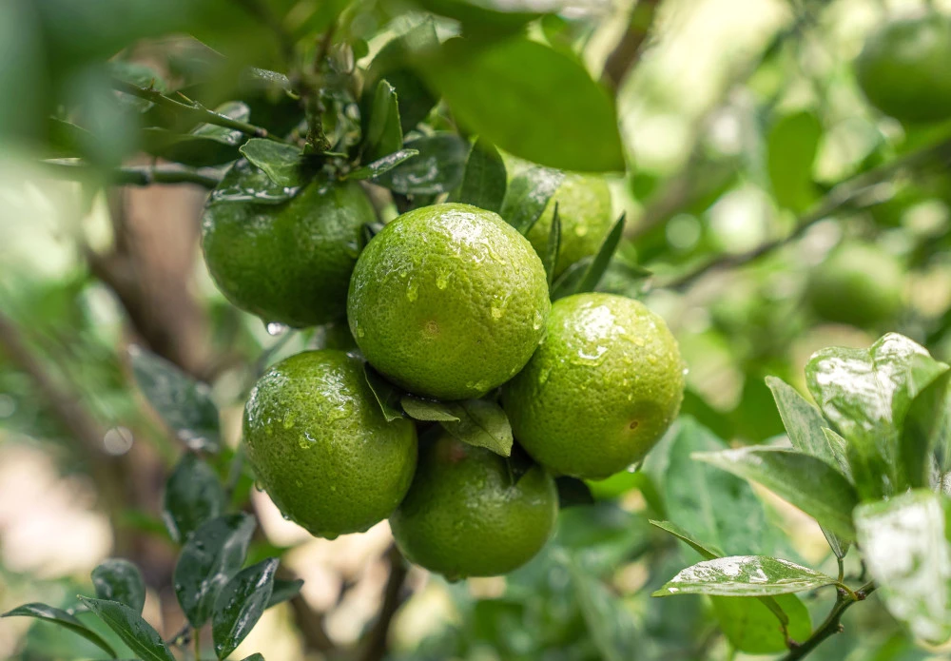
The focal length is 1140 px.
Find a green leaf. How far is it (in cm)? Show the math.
Location: (528, 102)
Opposite edges: (423, 58), (623, 153)
Span in the image = √((623 - 423)² + (153 - 58)²) = 221 px
True span ≈ 4.5 cm
Depth = focal length · true span / span in the image = 1140 · 4.5 / 221 = 23.2 cm
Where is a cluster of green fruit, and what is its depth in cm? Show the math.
Location: (431, 354)
Opposite edges: (218, 285), (655, 441)
Span in the image = √((655 - 218)² + (441 - 285)²) = 464 px
True span ≈ 13.5 cm
Depth = focal length · true span / span in the image = 1140 · 13.5 / 464 = 33.2 cm
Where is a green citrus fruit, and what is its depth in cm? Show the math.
Location: (448, 301)
Opposite edges: (347, 309), (547, 294)
Span in the image = √((547 - 347)² + (309 - 294)²) = 201 px
True span ≈ 5.4 cm
Depth = focal length · true span / span in the image = 1140 · 5.4 / 201 = 30.6 cm
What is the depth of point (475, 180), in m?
0.343
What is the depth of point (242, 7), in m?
0.227
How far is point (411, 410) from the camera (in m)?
0.321
